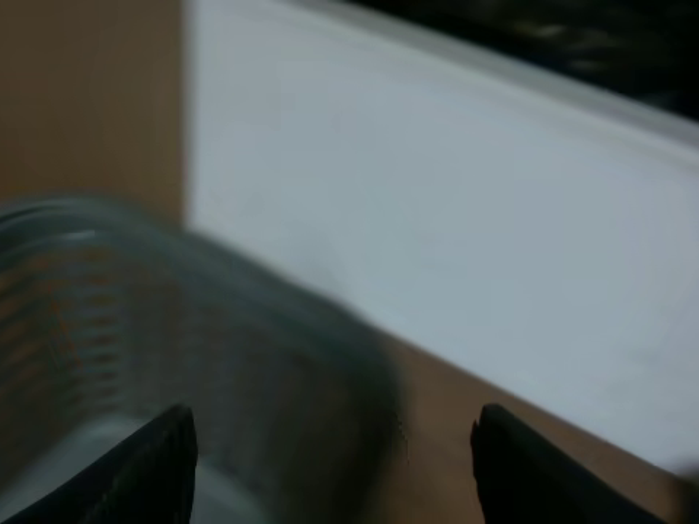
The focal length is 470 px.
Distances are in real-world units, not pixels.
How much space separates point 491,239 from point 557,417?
0.895ft

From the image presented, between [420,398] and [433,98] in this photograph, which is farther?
[420,398]

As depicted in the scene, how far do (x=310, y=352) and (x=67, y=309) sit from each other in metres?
0.209

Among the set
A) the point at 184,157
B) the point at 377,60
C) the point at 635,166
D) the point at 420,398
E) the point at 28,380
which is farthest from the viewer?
the point at 184,157

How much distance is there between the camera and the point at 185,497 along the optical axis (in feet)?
0.291

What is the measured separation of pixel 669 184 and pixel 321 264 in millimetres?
408

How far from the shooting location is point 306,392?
0.301 m

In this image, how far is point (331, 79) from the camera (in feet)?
1.700

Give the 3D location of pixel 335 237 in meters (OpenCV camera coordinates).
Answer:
(-0.019, -0.032, 0.630)

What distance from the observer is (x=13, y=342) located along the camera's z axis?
33.5cm

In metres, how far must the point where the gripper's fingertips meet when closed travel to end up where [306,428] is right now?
0.238

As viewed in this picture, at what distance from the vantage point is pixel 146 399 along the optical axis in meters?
0.431

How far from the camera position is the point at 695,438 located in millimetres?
563

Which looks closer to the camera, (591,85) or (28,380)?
(28,380)

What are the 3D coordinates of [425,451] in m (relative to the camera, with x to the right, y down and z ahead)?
(0.088, 0.222, 0.554)

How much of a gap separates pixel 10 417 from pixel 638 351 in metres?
0.616

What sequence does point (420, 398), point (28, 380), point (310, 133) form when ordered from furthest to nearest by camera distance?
point (420, 398), point (310, 133), point (28, 380)

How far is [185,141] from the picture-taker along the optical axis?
2.130 feet

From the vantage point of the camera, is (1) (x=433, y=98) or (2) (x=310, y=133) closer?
(1) (x=433, y=98)

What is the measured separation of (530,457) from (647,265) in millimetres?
495

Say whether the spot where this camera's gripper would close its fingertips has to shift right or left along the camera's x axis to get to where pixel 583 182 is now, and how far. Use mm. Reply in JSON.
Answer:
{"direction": "right", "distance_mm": 233}

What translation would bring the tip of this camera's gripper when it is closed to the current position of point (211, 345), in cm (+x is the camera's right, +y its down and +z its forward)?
(-9.5, 2.6, 24.2)

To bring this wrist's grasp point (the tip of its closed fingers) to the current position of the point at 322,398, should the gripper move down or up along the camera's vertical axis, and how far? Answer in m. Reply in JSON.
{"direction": "down", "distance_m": 0.051}

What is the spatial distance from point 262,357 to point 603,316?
0.401 meters

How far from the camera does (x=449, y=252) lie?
1.861 feet

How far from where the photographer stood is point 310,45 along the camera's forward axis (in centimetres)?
50.9

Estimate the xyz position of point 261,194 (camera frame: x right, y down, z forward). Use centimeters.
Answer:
(-12.1, -9.3, 64.4)
